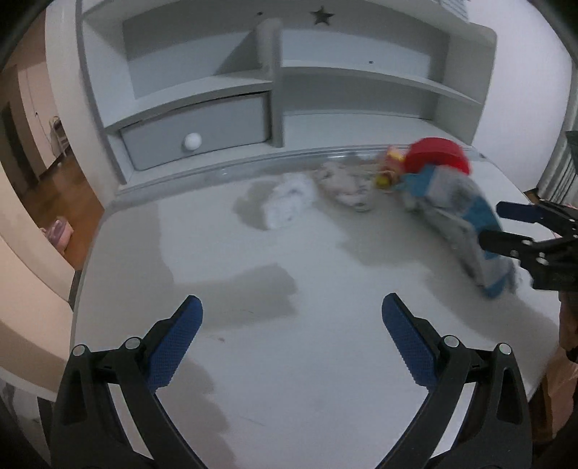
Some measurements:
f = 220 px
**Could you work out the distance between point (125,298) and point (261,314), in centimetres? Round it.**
Around 14 centimetres.

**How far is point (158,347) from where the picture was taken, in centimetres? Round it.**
Somewhere near 6 centimetres.

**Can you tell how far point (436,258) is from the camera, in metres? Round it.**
About 0.19 metres from the camera.

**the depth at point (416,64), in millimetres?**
It's roughly 343 millimetres from the lens.

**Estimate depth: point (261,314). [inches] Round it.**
About 6 inches from the camera.

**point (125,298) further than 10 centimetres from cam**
yes

